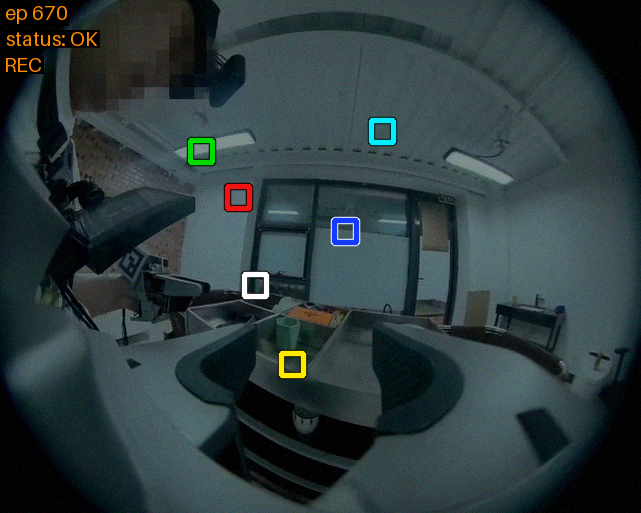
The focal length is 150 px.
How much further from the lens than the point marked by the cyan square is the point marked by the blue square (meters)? Around 0.84 meters, I think.
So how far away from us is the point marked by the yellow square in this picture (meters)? Its depth is about 0.34 meters.
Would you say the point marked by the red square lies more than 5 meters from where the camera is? No.
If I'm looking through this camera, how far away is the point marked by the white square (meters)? Estimated at 2.40 meters.
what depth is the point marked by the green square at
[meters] That's 1.39 meters.
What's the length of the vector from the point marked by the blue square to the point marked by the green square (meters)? Somewhere around 2.31 meters.
